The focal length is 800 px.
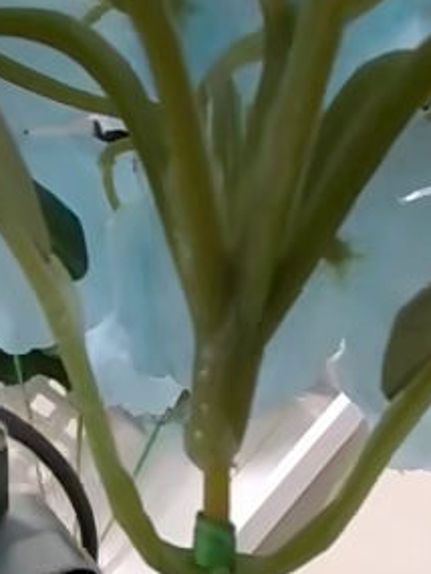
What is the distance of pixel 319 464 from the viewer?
503 millimetres

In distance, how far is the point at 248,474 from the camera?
1.837 feet

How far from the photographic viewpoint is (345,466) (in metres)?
0.519

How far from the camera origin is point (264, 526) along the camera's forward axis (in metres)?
0.492

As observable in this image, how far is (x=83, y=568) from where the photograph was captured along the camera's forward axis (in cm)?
12.3
